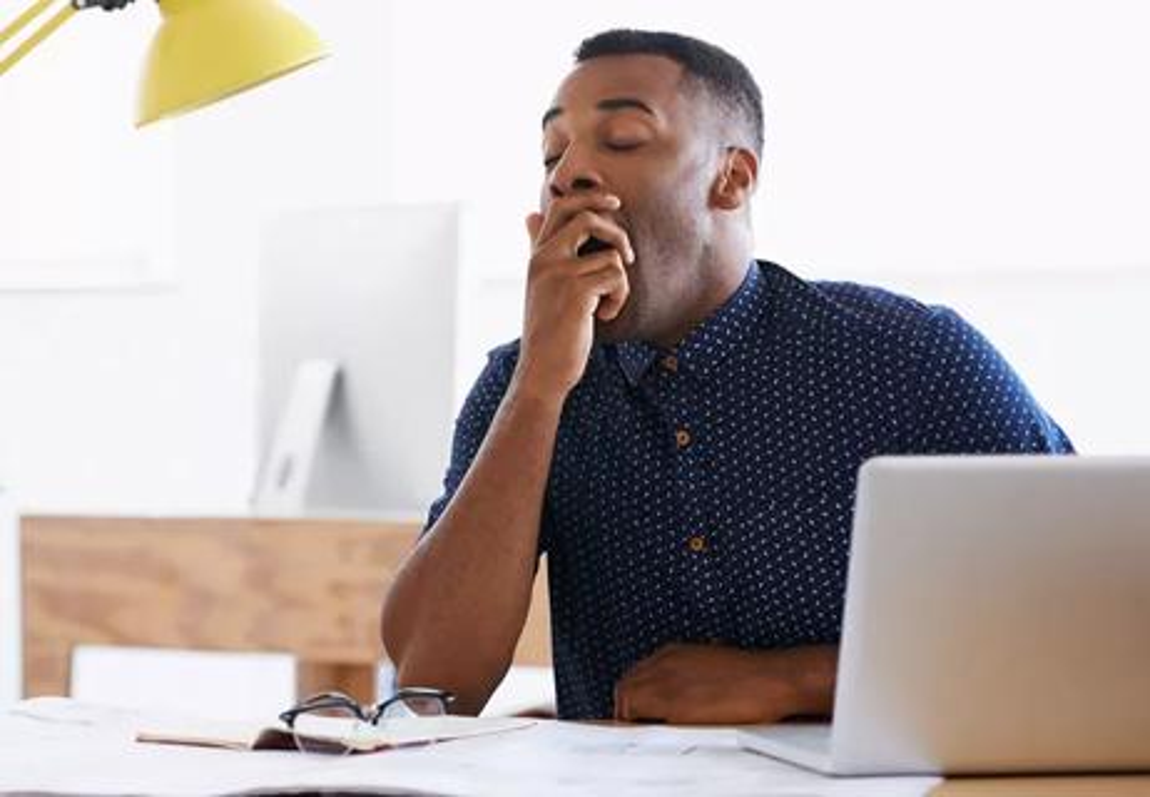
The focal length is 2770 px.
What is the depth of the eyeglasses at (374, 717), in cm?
177.6
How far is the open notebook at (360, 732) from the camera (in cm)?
175.1
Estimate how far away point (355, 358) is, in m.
3.549
